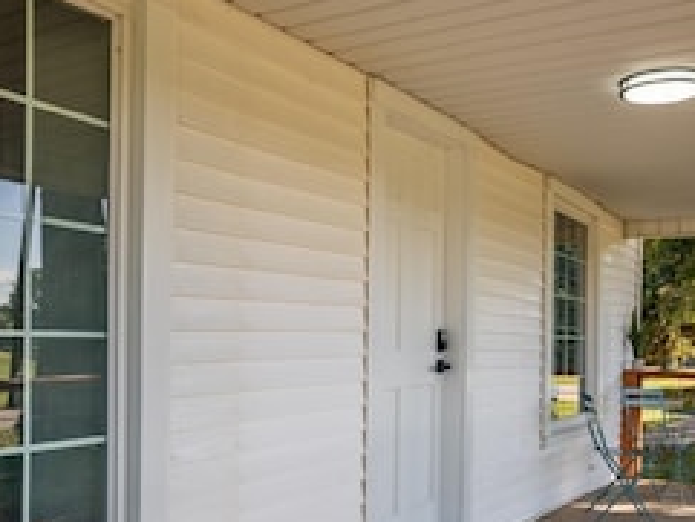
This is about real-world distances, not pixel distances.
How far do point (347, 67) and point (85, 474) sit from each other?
205 cm

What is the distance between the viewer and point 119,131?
2559mm

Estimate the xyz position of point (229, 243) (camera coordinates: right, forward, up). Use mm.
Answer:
(-411, 2929, 51)

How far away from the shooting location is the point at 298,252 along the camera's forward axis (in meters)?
3.31

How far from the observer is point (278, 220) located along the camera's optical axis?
10.5ft

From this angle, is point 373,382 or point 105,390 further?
point 373,382

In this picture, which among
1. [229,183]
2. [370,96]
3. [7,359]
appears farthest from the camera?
[370,96]

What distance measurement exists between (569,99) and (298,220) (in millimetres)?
1603

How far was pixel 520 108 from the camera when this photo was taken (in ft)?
14.2

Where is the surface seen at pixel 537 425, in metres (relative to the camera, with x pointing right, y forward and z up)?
(1.25, 5.70, -1.11)

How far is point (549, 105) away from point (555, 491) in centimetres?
299

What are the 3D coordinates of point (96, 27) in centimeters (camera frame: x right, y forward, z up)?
(-74, 256, 67)

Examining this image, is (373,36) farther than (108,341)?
Yes

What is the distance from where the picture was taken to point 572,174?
5991 mm

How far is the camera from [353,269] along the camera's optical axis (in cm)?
366

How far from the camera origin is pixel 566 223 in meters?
6.53

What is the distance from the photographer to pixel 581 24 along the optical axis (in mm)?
3185

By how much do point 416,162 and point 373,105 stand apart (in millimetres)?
744

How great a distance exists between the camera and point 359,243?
3708 mm

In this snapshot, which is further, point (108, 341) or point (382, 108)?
point (382, 108)

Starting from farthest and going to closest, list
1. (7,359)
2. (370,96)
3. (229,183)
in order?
(370,96), (229,183), (7,359)

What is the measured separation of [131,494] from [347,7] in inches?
69.5

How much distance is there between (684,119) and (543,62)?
4.15ft
